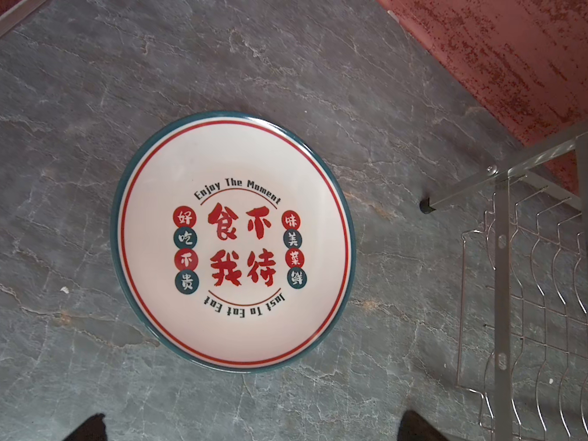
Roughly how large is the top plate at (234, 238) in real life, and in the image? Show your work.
Physical span ≈ 19.7 cm
Edge pixels: (232, 112), (232, 370)
Span in the image = 370 - 112 = 258 px
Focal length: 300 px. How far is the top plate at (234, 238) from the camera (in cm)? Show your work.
Distance = focal length * physical span / span in the image = 300 * 19.7 / 258 = 22.9 cm
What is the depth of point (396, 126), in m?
0.363
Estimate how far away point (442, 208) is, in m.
0.360
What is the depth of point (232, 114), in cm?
25.3
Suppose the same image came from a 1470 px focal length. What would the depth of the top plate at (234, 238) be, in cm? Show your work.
Distance = focal length * physical span / span in the image = 1470 * 19.7 / 258 = 112.2 cm
